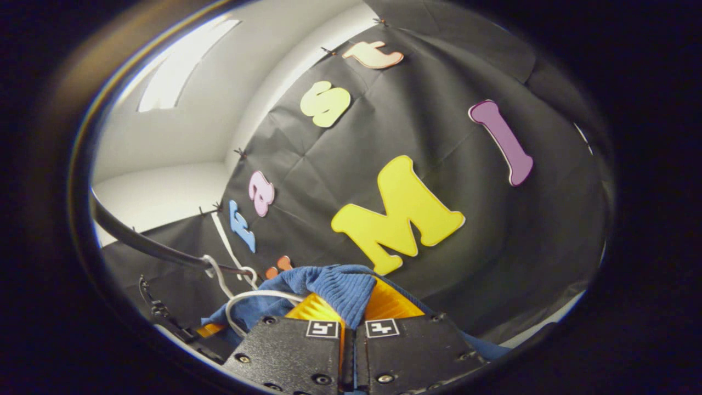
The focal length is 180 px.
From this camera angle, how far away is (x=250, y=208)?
86.3 cm

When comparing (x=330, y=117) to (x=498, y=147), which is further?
(x=330, y=117)

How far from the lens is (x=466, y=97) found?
0.36 m

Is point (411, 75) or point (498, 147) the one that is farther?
point (411, 75)

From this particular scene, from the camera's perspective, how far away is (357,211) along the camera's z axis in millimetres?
563

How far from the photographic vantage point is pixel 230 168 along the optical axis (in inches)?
76.00

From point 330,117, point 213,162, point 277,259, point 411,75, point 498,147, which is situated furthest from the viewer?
point 213,162

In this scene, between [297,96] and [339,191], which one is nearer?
[339,191]

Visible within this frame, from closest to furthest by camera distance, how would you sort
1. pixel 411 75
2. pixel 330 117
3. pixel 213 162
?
pixel 411 75 < pixel 330 117 < pixel 213 162

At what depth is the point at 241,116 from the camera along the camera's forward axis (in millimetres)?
1584

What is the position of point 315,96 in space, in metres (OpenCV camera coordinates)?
(-0.164, -0.534, 0.643)

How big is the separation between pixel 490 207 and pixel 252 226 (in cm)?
107.7

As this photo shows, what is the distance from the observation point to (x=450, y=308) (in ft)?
1.41

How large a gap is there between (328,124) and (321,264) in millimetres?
628

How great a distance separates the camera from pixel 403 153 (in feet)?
1.61

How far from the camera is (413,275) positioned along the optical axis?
490mm

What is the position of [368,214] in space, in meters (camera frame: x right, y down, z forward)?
(0.051, 0.046, 0.546)

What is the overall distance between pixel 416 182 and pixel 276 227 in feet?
2.13

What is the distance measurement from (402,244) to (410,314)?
0.45 m

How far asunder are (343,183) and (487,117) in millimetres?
535

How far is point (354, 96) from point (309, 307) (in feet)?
2.35

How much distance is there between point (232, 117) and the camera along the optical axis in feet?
4.99

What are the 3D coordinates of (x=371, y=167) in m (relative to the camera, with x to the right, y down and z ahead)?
(0.059, -0.123, 0.548)
